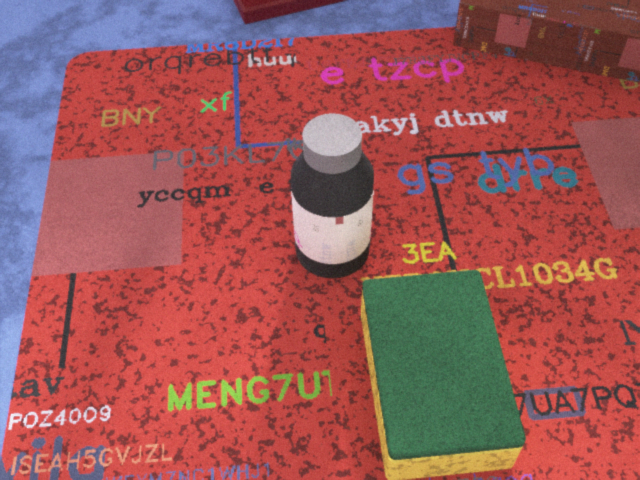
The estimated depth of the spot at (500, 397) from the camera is fourteen inches.
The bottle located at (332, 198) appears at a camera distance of sixteen inches.
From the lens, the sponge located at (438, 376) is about fifteen inches away.
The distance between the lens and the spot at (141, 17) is twenty-four inches.
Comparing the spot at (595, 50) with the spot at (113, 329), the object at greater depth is the spot at (595, 50).
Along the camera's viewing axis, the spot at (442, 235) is eighteen inches out.
